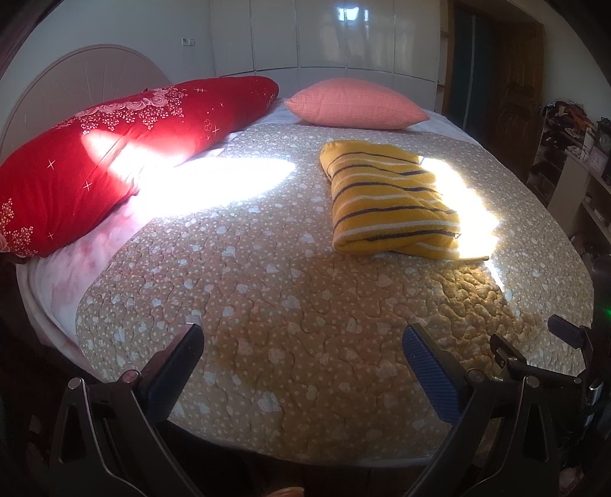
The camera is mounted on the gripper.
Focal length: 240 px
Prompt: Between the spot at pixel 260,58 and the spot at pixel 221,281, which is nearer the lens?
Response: The spot at pixel 221,281

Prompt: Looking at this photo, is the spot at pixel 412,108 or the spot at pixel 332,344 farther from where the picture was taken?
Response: The spot at pixel 412,108

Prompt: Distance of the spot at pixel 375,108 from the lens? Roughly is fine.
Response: 58 cm

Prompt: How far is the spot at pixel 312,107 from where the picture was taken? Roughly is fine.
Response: 61 cm

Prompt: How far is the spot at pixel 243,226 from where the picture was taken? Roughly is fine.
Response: 33 cm

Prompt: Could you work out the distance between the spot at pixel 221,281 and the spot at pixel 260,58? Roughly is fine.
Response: 248 cm

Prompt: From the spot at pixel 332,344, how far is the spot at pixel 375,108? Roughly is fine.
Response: 67 cm

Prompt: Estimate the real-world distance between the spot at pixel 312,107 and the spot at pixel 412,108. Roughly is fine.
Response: 31 cm

